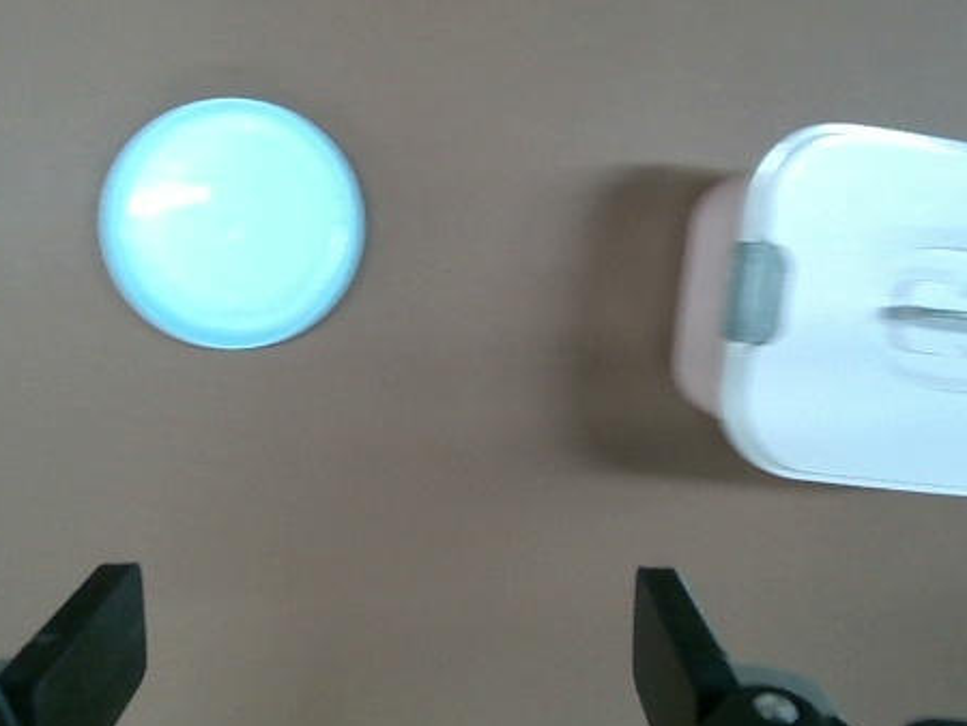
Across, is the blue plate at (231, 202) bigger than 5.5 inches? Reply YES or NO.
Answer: YES
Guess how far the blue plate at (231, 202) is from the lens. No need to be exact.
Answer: 0.63 metres
